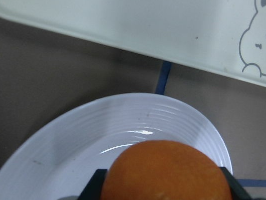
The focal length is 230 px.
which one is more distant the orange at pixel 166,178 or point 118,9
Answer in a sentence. As for the orange at pixel 166,178 and point 118,9, the farther away is point 118,9.
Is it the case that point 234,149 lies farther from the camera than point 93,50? yes
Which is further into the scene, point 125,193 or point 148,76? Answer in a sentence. Of the two, point 125,193 and point 148,76, the farther is point 148,76.
